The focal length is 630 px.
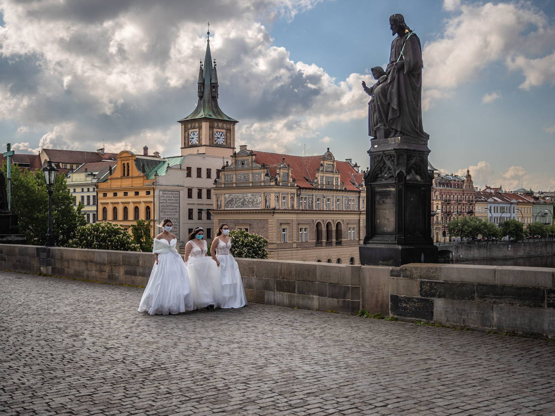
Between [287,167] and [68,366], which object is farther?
[287,167]

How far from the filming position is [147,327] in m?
9.73

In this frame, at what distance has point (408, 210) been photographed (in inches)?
406

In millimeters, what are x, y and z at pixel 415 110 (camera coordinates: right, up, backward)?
(2356, 1663, -10715)

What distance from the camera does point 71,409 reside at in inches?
215

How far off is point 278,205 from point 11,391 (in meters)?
69.4

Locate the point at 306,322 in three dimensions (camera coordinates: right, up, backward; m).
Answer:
(0.46, -1.81, -9.90)

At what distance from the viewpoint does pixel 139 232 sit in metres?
66.3

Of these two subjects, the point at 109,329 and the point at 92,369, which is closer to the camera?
the point at 92,369

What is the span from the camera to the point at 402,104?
10.6 meters

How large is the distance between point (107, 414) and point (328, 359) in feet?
9.32

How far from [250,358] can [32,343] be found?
3.16m

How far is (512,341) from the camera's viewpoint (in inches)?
322

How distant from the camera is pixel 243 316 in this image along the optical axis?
10.8m

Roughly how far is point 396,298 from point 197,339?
3233 millimetres

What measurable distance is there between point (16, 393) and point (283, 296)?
21.1 ft

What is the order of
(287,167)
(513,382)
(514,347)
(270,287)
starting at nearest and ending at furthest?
(513,382)
(514,347)
(270,287)
(287,167)

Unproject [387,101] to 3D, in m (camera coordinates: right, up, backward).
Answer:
(1.88, 1.82, -10.68)

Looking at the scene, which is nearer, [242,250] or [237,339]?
[237,339]

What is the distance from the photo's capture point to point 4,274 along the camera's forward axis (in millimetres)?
19359

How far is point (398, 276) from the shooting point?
9.87 meters

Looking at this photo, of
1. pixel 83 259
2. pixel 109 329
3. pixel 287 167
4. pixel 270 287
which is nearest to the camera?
pixel 109 329

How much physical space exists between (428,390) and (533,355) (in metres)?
2.12
